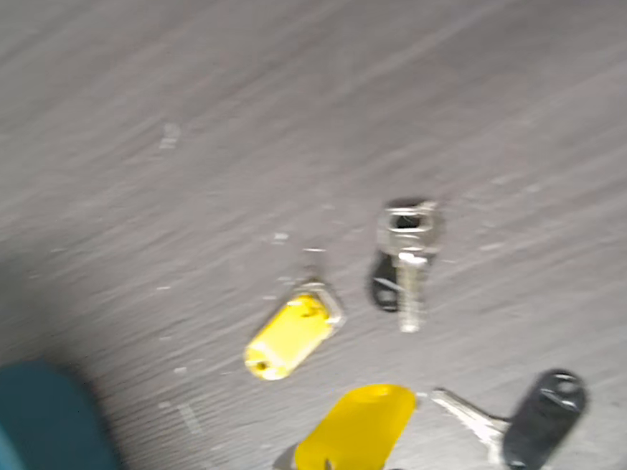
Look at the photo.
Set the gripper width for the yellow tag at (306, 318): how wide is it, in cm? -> That'd be about 2.4 centimeters.
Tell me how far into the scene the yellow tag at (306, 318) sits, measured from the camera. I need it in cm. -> About 22.9 centimeters from the camera.
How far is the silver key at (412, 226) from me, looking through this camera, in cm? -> 21.7 centimeters or so.
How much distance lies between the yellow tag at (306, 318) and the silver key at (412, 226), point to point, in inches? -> approx 2.5 inches
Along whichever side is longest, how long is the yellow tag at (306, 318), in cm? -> 5.5 centimeters, roughly.
